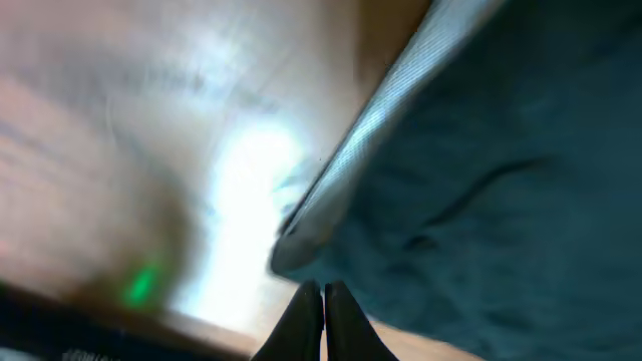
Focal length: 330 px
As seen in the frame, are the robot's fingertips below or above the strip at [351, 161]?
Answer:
Below.
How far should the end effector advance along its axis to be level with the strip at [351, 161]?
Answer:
65 millimetres.
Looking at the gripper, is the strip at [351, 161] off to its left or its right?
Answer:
Right.
